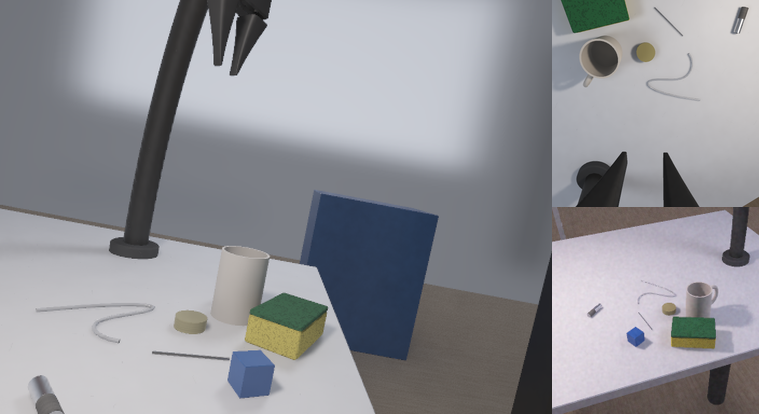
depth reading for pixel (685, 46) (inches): 16.7
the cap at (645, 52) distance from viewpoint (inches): 16.0
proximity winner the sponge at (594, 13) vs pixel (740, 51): sponge at (594, 13)
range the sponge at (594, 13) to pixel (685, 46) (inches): 7.5
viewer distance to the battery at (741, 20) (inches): 15.9
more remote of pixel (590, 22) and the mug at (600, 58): mug at (600, 58)
